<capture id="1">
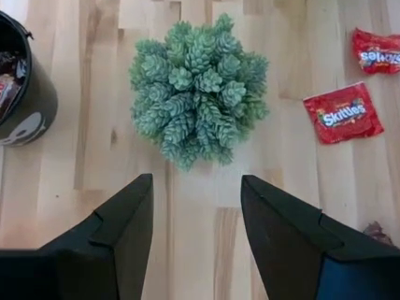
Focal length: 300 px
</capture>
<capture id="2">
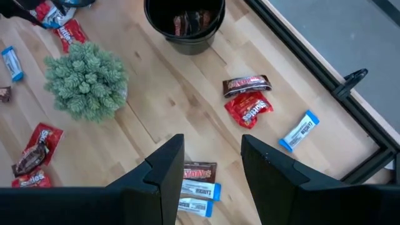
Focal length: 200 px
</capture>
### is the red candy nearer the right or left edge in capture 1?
right

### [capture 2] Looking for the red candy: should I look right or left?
left

